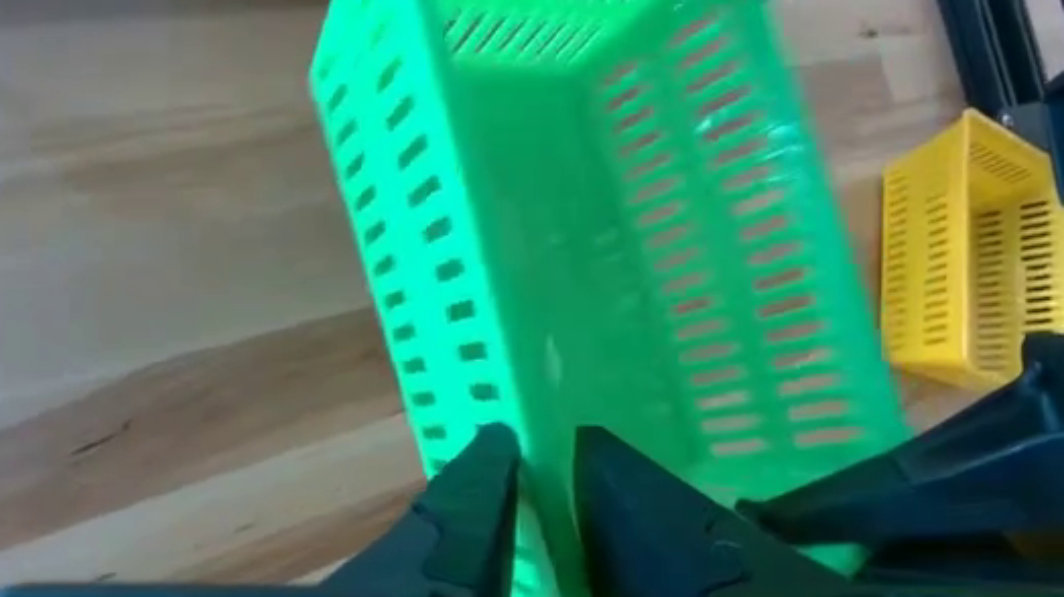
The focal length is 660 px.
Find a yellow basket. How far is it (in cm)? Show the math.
Location: (989, 183)
Edges: (980, 114), (980, 386)
Span in the image = 386 − 114 = 272 px
True span ≈ 15.7 cm
Distance from the camera = focal length × true span ÷ span in the image = 660 × 15.7 ÷ 272 = 38.1 cm
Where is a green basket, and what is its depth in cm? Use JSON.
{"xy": [610, 264], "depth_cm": 23.0}
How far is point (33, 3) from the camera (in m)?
0.221
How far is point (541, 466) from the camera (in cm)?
10.4
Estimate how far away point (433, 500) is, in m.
0.076
